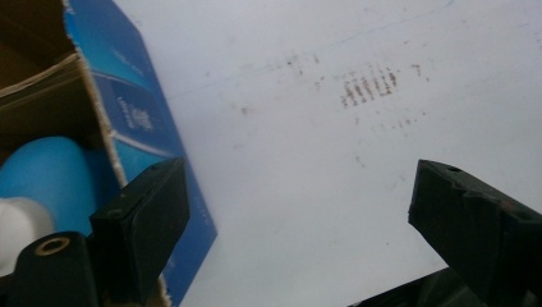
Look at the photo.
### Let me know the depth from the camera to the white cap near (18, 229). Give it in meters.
0.122 meters.

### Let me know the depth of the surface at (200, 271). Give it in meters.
0.316 meters.

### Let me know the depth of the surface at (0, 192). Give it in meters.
0.143 meters.

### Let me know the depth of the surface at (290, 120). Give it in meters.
0.323 meters.

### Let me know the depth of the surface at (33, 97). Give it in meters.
0.161 meters.

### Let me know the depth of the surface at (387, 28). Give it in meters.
0.331 meters.

